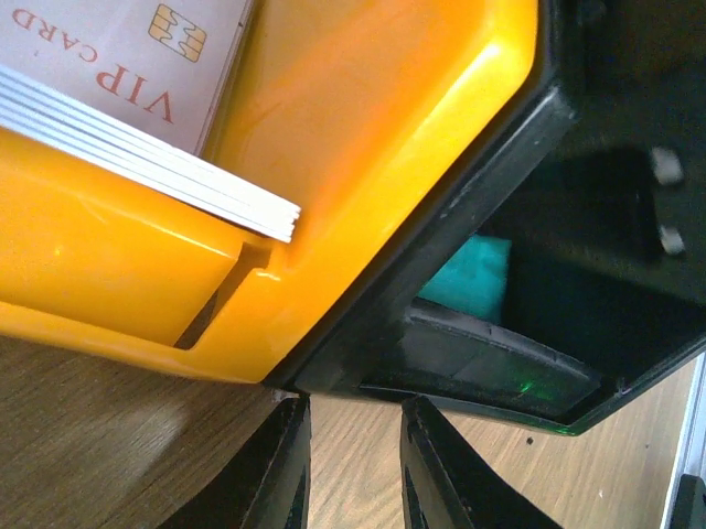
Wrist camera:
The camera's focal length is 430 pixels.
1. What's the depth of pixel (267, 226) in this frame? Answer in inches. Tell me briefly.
Along the camera's viewing axis, pixel (267, 226) is 2.2 in out.
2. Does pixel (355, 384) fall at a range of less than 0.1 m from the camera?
yes
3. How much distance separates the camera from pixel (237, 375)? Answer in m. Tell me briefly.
The distance between the lens and pixel (237, 375) is 0.070 m.
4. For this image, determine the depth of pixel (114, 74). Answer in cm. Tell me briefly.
The range from the camera to pixel (114, 74) is 8.7 cm.
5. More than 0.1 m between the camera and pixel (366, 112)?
no
